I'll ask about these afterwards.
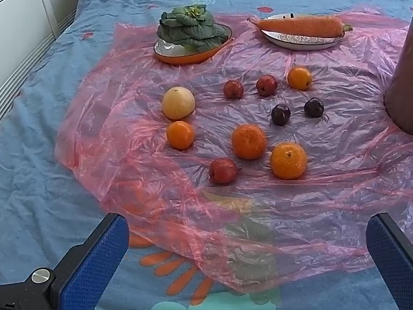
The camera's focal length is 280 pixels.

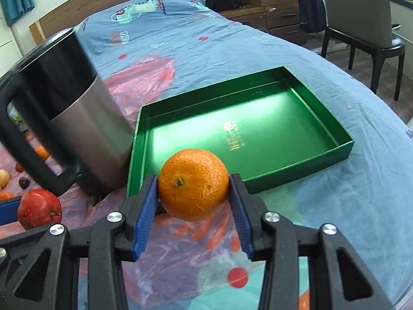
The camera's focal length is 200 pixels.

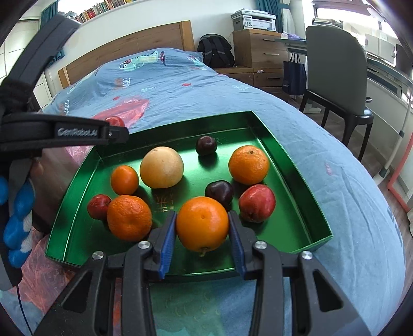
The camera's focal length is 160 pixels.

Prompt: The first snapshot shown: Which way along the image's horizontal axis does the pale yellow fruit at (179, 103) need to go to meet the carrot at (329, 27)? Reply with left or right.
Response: right

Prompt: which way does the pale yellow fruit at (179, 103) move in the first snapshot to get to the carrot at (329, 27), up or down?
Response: up

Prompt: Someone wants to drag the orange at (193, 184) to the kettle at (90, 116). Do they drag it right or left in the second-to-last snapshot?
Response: left

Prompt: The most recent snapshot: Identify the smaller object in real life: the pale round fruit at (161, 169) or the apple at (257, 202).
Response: the apple

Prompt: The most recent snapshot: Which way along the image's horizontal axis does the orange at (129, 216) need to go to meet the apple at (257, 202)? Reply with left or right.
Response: right

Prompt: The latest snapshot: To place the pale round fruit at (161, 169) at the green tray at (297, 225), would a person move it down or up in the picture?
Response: down

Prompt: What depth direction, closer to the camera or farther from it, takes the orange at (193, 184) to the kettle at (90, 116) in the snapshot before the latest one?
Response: farther

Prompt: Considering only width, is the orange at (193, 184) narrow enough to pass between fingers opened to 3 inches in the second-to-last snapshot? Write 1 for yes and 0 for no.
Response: 1

